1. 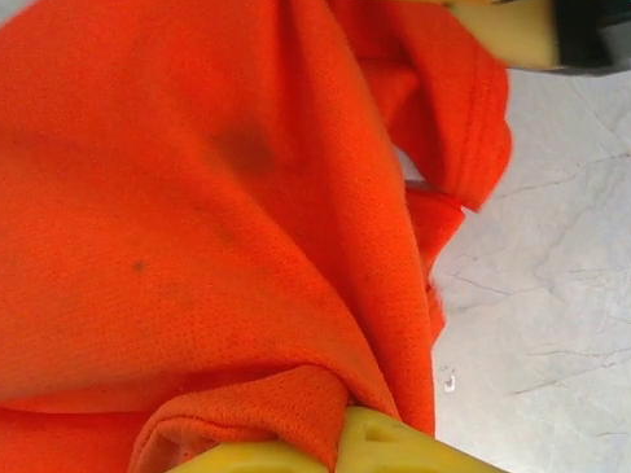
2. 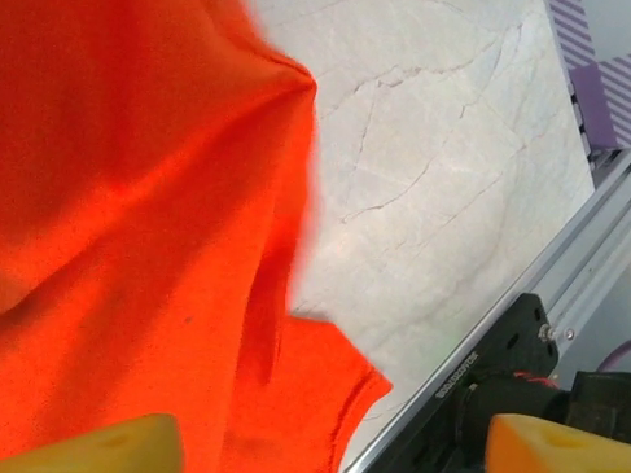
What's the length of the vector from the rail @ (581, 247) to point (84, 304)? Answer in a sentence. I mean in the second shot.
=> I'd say 0.401 m.
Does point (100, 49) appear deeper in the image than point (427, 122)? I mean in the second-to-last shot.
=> No.
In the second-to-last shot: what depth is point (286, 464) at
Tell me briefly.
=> Close to 0.071 m.
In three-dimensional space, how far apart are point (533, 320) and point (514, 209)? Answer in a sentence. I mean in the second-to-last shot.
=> They're about 0.058 m apart.
